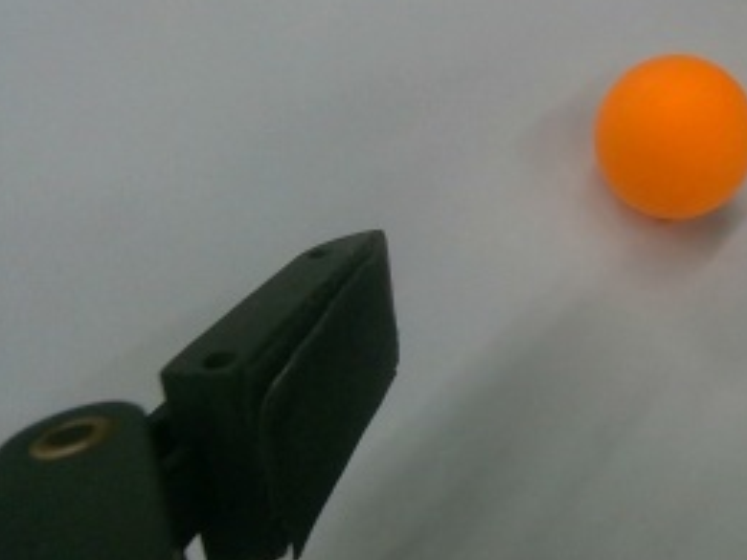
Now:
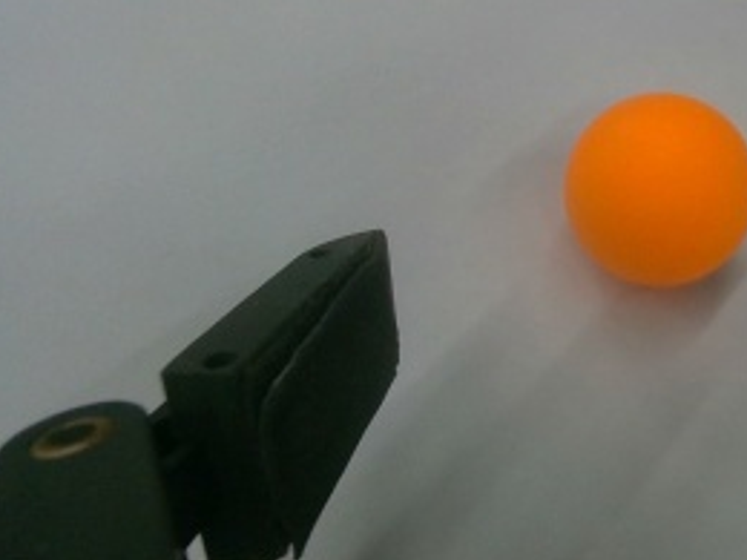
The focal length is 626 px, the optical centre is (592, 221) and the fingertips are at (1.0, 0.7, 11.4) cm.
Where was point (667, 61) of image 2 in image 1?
[679, 42]
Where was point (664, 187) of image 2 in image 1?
[679, 133]
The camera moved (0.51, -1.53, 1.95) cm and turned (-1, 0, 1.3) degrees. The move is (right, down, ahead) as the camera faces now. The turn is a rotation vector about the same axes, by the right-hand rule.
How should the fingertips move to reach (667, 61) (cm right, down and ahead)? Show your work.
Match in image 1: (679, 42)
Lens distortion: small
Corrected for the turn = (679, 42) rotated by (1, 0, -1.3) degrees = (675, 28)
Shift in y = 28 - 61 = -33 px
Pixels from centre = 28 - 221 = -193 px
Depth = (focal length · move down - pixels from centre · move ahead) / shift = (626 · (-1.53) - (-193) · 1.95) / (-33) = (-957.78 - (-376.35)) / (-33) = -581.43 / (-33) = 17.6 cm
Right of the camera = (x - centre x) · depth / focal length = (667 - 592) · 17.6 / 626 = 2.1 cm
Down from the camera = (y - centre y) · depth / focal length = (61 - 221) · 17.6 / 626 = -4.5 cm
From the fingertips = (right, down, depth) - fingertips = (2.1, -4.5, 17.6) - (1.0, 0.7, 11.4) = (1.1, -5.2, 6.2) cm
Between the fingers? no
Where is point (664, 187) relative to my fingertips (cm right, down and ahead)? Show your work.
Match in image 1: (679, 133)
Lens distortion: small
Corrected for the turn = (679, 133) rotated by (1, 0, -1.3) degrees = (677, 120)
Shift in y = 120 - 187 = -67 px
Pixels from centre = 120 - 221 = -101 px
Depth = (focal length · move down - pixels from centre · move ahead) / shift = (626 · (-1.53) - (-101) · 1.95) / (-67) = (-957.78 - (-196.95)) / (-67) = -760.83 / (-67) = 11.4 cm
Right of the camera = (x - centre x) · depth / focal length = (664 - 592) · 11.4 / 626 = 1.3 cm
Down from the camera = (y - centre y) · depth / focal length = (187 - 221) · 11.4 / 626 = -0.6 cm
From the fingertips = (right, down, depth) - fingertips = (1.3, -0.6, 11.4) - (1.0, 0.7, 11.4) = (0.3, -1.3, 0.0) cm
Between the fingers? maybe
